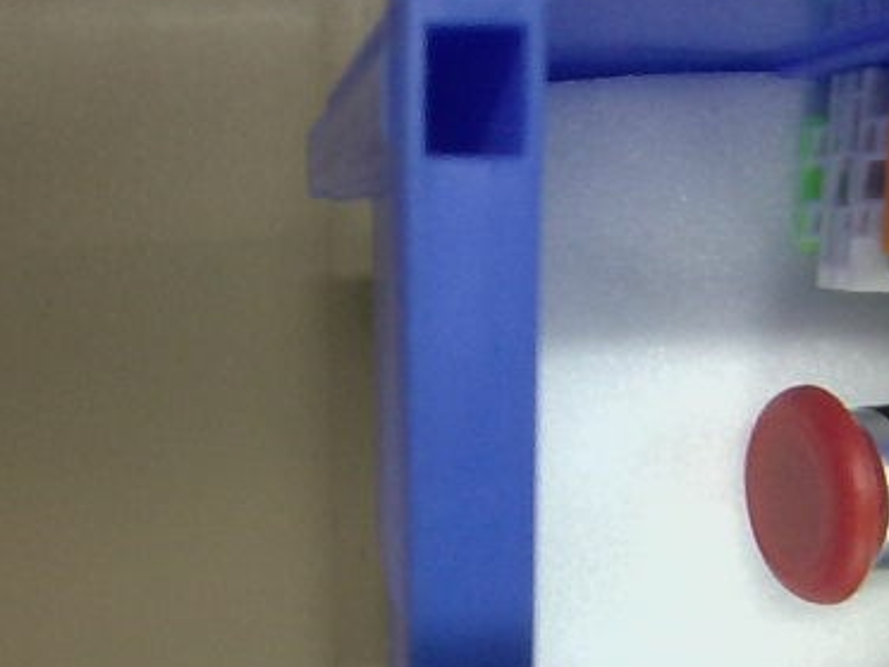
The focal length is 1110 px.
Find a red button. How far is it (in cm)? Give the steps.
Location: (820, 491)
Edges: (816, 386), (816, 603)
Apparent size = 603 − 386 = 217 px
Actual size ≈ 4.8 cm
Distance from the camera = focal length × actual size / apparent size = 1110 × 4.8 / 217 = 24.6 cm
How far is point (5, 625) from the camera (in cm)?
29.7
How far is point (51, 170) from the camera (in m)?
0.278
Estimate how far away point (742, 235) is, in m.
0.256
